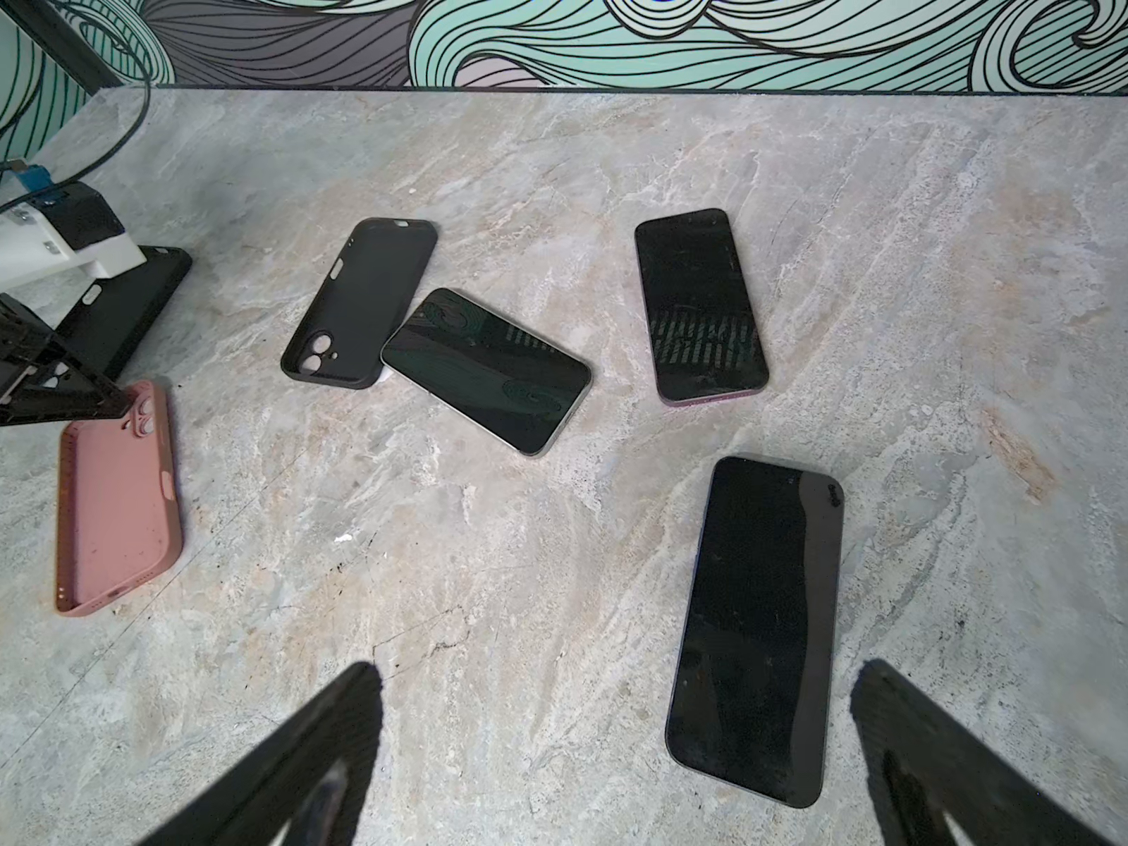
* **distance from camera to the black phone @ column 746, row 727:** 22.2cm
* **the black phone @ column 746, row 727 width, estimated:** 6.9cm
